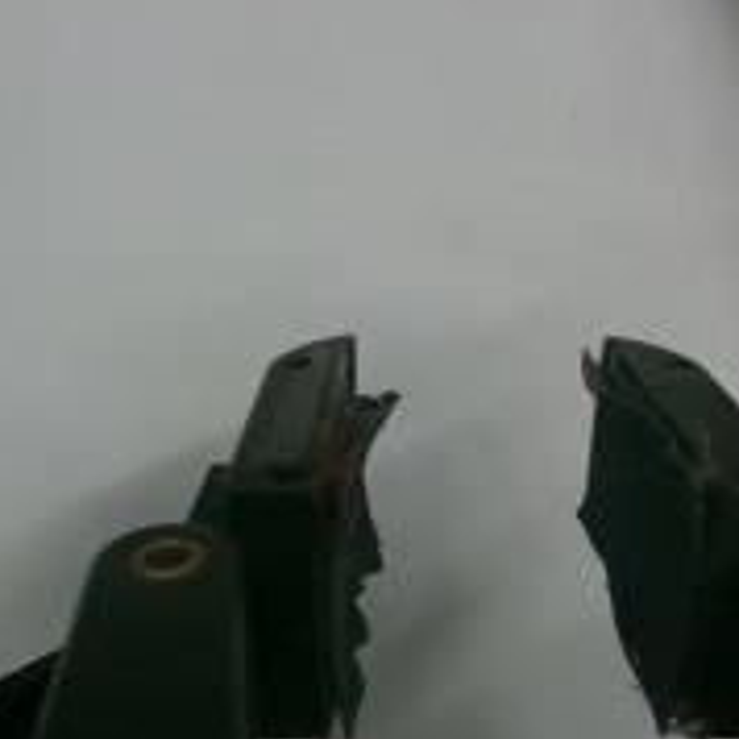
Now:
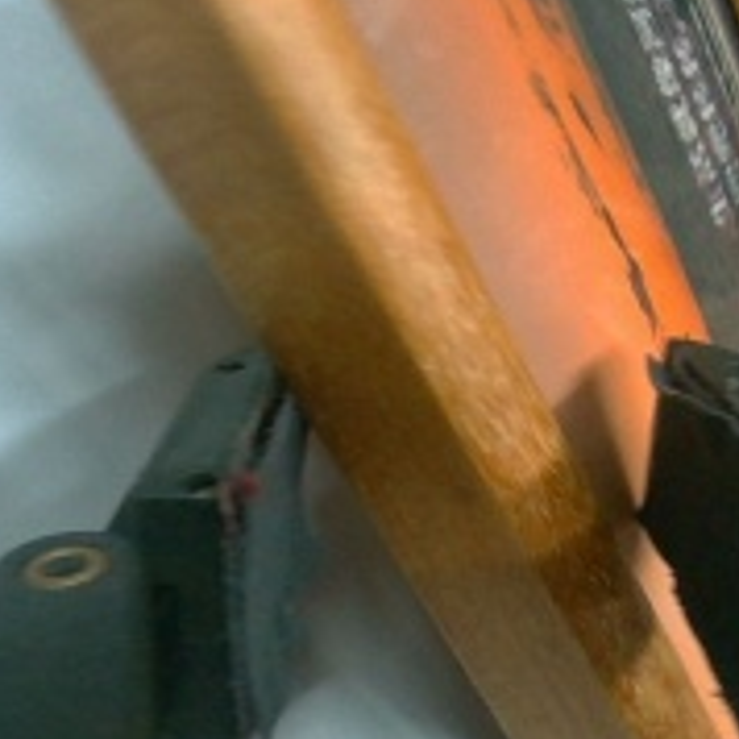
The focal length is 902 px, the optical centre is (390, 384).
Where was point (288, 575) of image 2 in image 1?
on the gripper
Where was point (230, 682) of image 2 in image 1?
on the gripper
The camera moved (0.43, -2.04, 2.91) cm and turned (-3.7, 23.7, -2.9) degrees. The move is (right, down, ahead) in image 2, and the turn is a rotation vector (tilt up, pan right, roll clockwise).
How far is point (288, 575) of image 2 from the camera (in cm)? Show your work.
Match in image 1: it moves with the camera, so can't triangulate
Depth by eye ≈ 8.8 cm
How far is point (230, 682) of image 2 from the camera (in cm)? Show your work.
Match in image 1: it moves with the camera, so can't triangulate
Depth by eye ≈ 7.5 cm
